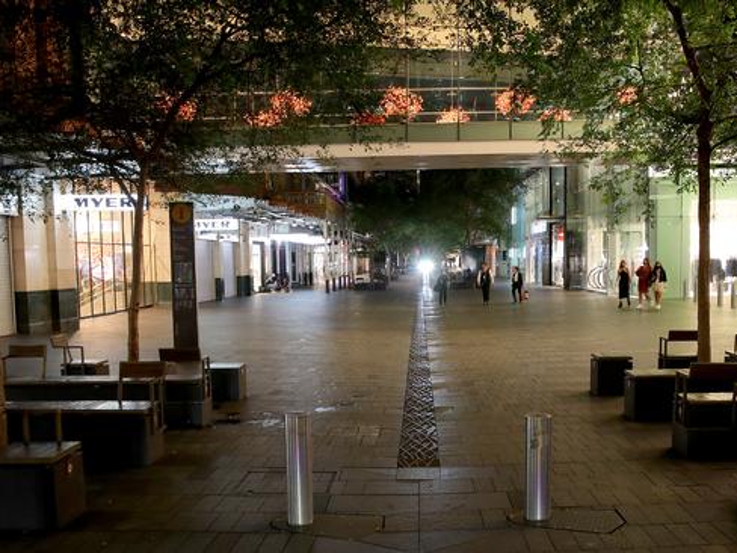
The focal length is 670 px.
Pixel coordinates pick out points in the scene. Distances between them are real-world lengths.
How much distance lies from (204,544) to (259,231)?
34.4 metres

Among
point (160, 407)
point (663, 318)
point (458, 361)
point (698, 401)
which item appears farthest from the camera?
point (663, 318)

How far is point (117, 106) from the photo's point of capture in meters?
8.91

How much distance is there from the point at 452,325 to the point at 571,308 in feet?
21.1

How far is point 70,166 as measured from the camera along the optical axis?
10290mm

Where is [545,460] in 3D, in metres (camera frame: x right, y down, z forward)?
(1.32, 1.37, 4.87)

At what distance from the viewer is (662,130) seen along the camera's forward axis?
29.9 feet

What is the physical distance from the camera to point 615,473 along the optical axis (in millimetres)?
6002

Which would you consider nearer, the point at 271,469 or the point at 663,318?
the point at 271,469

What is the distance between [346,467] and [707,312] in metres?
5.07

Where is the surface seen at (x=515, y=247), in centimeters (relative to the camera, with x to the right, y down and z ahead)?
(1358, -272, 6051)

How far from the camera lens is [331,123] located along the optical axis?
34.3ft

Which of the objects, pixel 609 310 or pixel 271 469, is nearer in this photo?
pixel 271 469

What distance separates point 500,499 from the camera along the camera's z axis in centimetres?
549

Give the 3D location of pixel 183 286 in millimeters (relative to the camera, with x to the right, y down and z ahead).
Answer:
(-3011, 160, 11133)

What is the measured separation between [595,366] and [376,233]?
3952 cm

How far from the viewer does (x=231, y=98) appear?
10153mm

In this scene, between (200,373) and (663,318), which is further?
(663,318)

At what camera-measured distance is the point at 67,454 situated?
17.3ft

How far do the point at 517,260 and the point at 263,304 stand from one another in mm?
34059

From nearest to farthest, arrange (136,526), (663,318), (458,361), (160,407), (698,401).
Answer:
(136,526), (698,401), (160,407), (458,361), (663,318)

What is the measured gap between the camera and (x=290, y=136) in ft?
35.1

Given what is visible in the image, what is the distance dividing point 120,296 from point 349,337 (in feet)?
44.3
